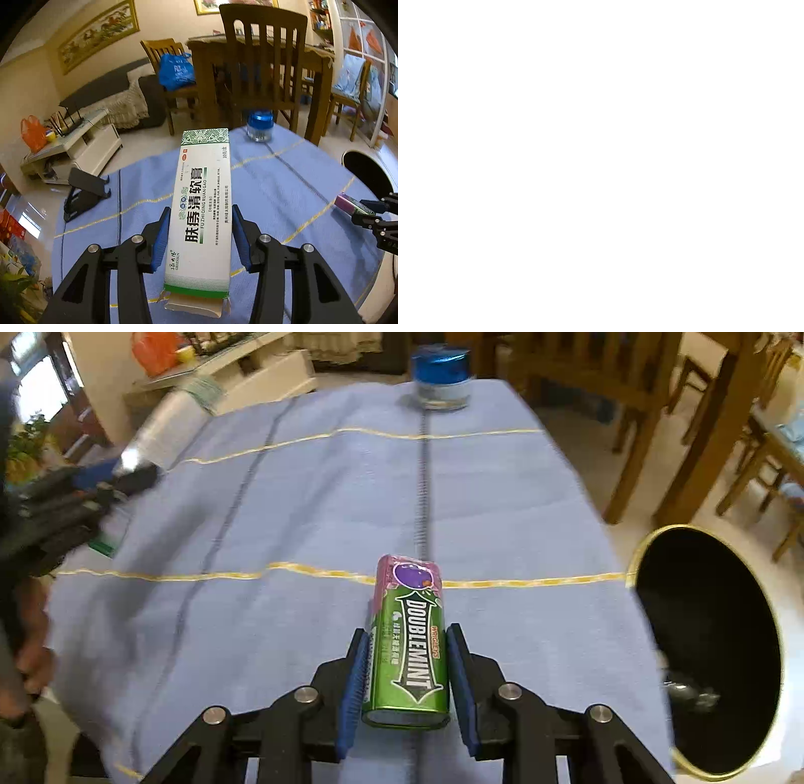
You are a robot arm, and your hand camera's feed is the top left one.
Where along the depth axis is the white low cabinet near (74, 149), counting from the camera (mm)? Approximately 879 millimeters.
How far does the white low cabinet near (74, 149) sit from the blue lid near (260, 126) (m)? About 1.249 meters.
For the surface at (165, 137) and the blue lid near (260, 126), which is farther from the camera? The surface at (165, 137) is more distant.
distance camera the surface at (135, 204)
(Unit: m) The depth is 0.251 meters.
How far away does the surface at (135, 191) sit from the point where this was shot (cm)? Close to 27.5 centimeters.
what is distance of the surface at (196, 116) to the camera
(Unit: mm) 1628 millimeters.
